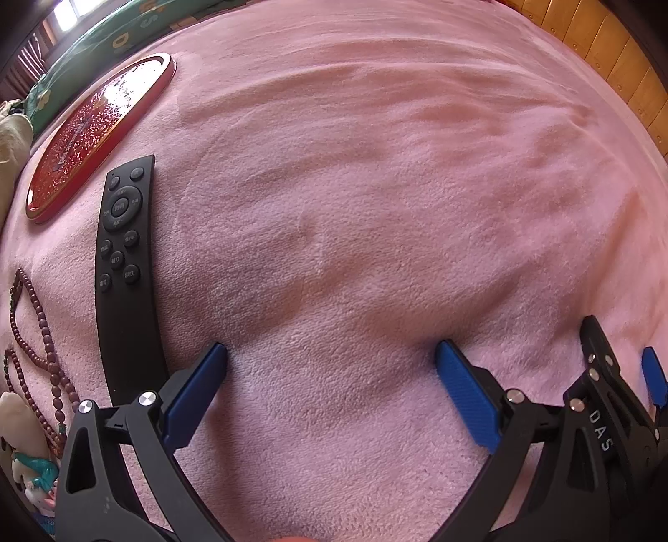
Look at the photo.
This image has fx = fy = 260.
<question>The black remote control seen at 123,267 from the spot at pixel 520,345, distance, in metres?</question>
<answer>0.231 metres</answer>
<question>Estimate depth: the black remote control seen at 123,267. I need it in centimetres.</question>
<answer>11.3 centimetres</answer>
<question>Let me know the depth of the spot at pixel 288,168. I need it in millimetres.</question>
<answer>140 millimetres</answer>
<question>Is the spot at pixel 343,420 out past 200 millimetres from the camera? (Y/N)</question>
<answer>N</answer>
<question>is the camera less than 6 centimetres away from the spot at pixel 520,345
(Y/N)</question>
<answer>N</answer>
